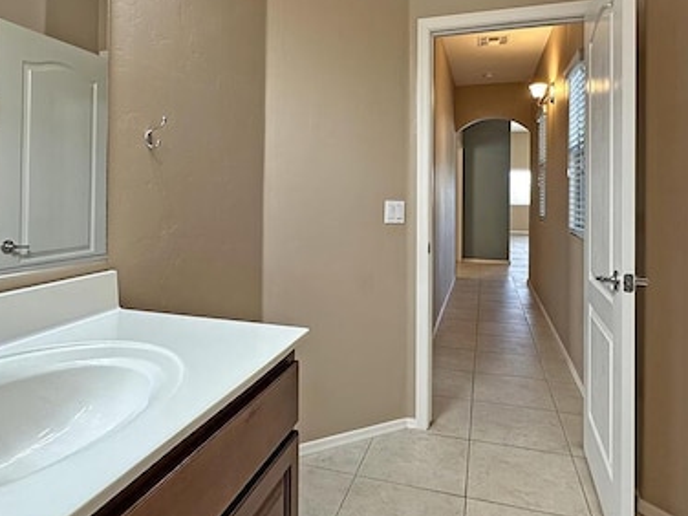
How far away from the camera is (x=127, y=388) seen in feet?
3.08

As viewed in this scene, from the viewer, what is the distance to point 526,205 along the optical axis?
10.5 meters

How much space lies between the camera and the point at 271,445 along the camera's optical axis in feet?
3.33

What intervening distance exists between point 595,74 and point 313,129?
1.21 metres

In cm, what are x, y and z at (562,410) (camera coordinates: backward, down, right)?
(-282, 80, 119)

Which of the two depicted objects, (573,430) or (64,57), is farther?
(573,430)

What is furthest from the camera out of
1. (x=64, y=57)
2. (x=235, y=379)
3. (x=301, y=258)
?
(x=301, y=258)

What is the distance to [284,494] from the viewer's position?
3.61ft

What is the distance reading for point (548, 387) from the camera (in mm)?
3136

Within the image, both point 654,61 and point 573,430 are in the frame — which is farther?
point 573,430

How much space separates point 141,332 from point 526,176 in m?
10.4

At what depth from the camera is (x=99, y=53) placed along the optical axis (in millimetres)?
1194

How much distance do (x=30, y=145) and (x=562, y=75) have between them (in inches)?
151

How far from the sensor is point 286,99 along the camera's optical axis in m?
2.07

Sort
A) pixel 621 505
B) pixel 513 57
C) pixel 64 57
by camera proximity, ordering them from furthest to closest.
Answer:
1. pixel 513 57
2. pixel 621 505
3. pixel 64 57

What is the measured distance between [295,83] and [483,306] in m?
3.78

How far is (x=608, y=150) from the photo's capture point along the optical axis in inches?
68.8

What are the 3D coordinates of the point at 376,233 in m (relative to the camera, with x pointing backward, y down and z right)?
(-2.39, -0.14, 0.15)

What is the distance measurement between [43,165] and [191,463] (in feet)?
2.64

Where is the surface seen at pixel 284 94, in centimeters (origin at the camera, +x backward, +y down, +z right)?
(-207, -73, -26)

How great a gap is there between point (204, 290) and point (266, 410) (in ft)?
2.60

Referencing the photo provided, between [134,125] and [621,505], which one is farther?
[621,505]

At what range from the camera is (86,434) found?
88cm
